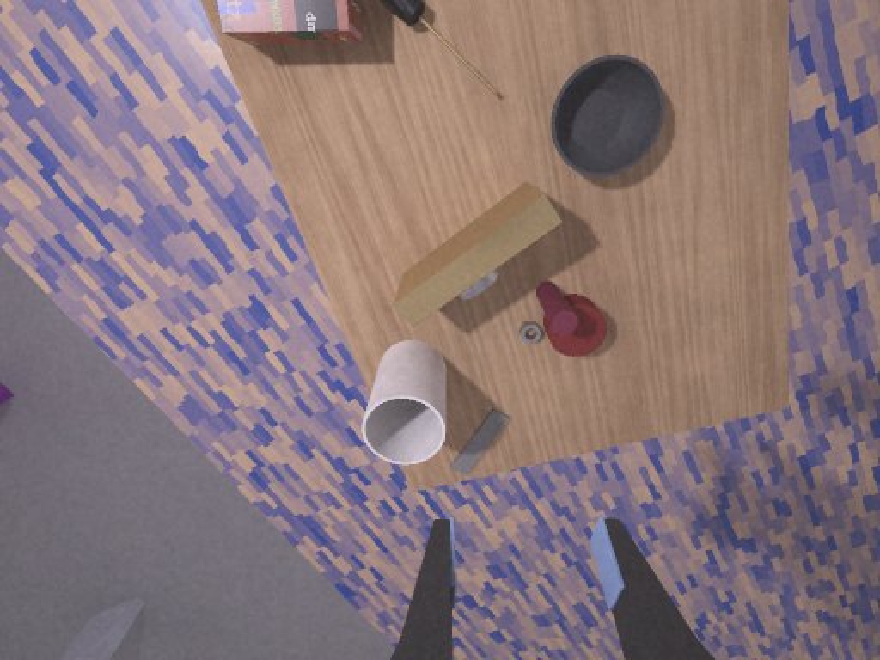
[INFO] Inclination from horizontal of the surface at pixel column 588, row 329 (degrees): 0
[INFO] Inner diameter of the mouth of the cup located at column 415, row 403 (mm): 66
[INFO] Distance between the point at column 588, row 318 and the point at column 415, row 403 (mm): 199
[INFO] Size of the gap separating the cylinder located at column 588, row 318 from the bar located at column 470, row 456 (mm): 103
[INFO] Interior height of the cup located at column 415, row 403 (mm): 105
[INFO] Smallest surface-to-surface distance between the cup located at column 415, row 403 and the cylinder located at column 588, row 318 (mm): 109
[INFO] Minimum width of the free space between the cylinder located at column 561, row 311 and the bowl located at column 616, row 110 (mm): 103
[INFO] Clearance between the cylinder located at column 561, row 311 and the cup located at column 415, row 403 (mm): 115
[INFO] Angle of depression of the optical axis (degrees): 66
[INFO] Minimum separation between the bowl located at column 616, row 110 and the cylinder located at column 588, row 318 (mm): 114
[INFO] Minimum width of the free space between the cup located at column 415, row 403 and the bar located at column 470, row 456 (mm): 65
